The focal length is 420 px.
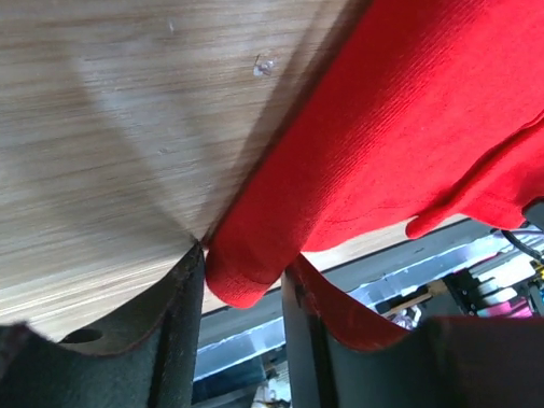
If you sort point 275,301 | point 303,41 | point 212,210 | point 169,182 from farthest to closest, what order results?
point 275,301, point 212,210, point 169,182, point 303,41

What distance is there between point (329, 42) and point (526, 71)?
0.069 m

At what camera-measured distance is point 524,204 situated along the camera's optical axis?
238 mm

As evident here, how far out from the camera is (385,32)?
0.243 feet

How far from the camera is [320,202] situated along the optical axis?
0.107 m

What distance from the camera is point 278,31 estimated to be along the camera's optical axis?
0.229 ft

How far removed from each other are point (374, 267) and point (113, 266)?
27.6 cm

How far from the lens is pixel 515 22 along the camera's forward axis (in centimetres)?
8.9

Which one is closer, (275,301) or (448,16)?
(448,16)

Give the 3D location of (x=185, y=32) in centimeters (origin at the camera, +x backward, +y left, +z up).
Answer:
(-6.2, 1.3, 2.5)

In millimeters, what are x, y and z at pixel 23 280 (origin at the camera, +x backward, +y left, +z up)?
(-113, 69, -21)

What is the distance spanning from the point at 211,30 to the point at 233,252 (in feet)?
0.272

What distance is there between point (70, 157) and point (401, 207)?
0.141 m

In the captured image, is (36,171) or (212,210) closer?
(36,171)

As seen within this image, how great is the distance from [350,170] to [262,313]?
252 mm

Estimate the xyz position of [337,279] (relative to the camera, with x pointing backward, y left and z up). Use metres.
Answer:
(-0.341, -0.052, -0.060)

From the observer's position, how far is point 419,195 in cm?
17.7

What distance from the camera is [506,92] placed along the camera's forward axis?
12.2cm

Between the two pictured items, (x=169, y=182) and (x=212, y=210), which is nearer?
(x=169, y=182)

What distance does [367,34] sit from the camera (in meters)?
0.076

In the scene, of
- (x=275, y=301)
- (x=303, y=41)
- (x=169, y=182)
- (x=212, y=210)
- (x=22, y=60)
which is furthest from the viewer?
(x=275, y=301)

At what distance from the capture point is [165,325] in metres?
0.079

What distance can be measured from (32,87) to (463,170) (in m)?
0.160
